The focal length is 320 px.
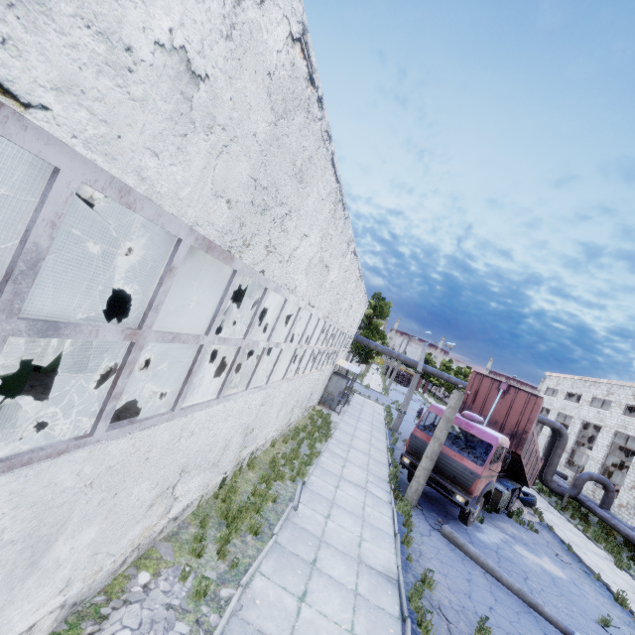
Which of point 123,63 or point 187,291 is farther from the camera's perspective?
point 187,291

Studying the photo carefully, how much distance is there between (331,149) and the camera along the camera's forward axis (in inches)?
233

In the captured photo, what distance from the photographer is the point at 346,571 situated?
7.16 meters

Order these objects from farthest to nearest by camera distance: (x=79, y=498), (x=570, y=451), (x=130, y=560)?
1. (x=570, y=451)
2. (x=130, y=560)
3. (x=79, y=498)

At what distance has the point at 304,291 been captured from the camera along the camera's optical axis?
7.92 meters

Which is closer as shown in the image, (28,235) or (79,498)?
(28,235)

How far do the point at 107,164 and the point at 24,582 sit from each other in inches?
162

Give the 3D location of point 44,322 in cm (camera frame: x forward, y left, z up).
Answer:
(236, 203, -4)

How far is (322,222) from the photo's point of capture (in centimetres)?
714

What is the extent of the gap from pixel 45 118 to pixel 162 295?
1794 millimetres

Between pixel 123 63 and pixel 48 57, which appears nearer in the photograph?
pixel 48 57

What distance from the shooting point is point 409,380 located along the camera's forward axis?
231ft

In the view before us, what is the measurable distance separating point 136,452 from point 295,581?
4.52m

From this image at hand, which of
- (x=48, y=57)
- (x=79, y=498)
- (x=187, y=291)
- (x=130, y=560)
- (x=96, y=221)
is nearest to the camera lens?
(x=48, y=57)

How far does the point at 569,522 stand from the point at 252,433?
22195 mm

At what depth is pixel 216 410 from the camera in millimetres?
5891

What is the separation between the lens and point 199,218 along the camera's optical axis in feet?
11.1

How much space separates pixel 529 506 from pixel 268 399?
18.0m

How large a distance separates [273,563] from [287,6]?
8.86 m

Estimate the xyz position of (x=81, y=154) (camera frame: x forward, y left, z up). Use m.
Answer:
(2.10, 1.56, 1.08)

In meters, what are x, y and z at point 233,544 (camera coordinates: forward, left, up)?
(6.51, 1.72, -4.65)

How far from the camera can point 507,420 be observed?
47.2 ft

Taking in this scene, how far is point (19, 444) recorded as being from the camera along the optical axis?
21.3ft
